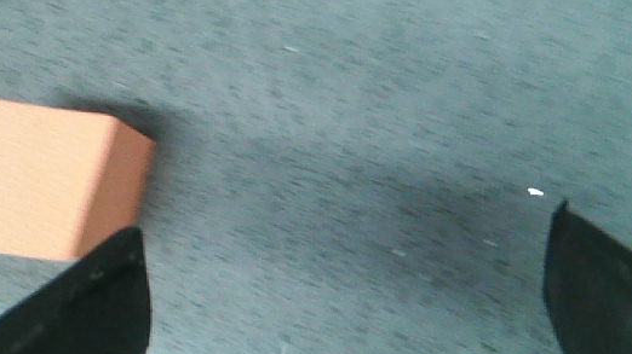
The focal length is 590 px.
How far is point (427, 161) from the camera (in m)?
0.31
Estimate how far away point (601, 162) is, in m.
0.31
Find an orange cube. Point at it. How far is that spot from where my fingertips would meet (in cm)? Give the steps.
Where the fingertips would meet: pixel (351, 264), depth ≈ 11.7 cm
Orange cube: pixel (47, 180), depth ≈ 23.4 cm
Forward = object depth − fingertip depth = 23.4 − 11.7 = 11.7 cm
Right of the fingertips ≈ -11.5 cm
Down from the fingertips ≈ -0.1 cm
Straight-line distance = √(forward² + right² + down²) = √(11.7² + (-11.5)² + (-0.1)²) = 16.4 cm
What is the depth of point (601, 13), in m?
0.33
